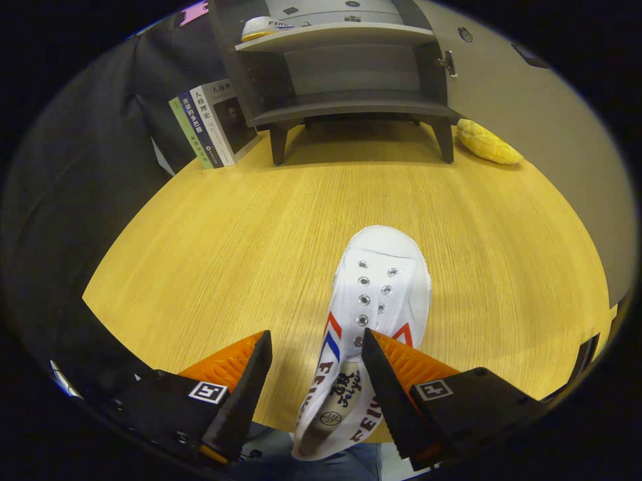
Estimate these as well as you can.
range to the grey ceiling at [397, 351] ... Not found
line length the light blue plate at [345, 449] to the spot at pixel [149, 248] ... Not in view
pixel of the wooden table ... [221, 254]
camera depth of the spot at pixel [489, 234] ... 0.192m
